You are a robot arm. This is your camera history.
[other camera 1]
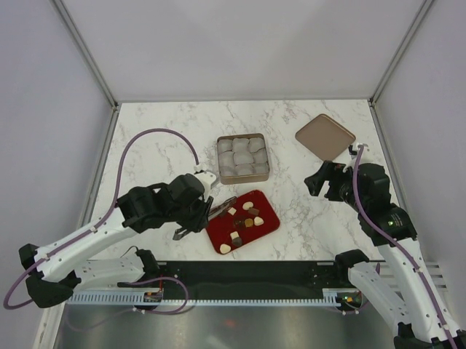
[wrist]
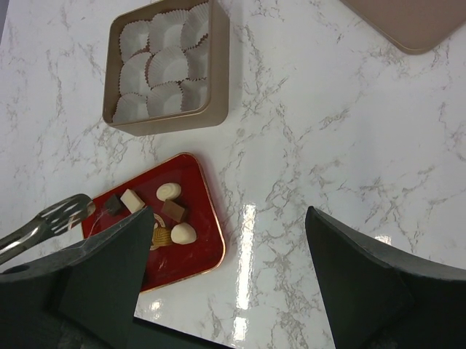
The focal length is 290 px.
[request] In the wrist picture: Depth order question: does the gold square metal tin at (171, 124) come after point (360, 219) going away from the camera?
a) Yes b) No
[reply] a)
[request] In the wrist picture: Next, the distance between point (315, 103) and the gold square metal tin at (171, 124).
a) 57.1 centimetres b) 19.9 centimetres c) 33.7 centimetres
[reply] b)
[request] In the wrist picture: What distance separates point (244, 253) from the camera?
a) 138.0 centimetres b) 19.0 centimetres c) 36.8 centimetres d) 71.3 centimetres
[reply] c)
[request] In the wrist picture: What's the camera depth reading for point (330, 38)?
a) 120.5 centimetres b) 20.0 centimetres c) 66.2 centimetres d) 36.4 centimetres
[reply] d)
